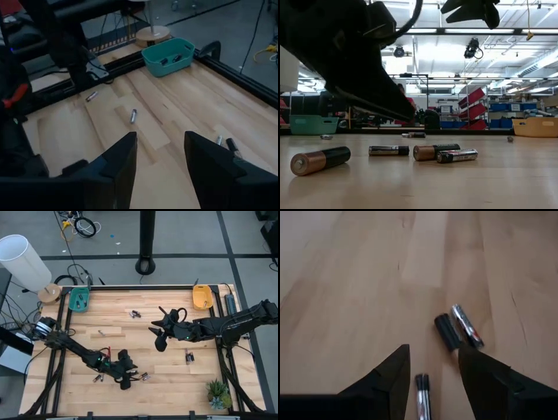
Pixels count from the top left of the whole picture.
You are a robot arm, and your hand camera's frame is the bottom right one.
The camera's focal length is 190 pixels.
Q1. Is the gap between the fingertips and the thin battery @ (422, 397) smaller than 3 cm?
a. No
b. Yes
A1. a.

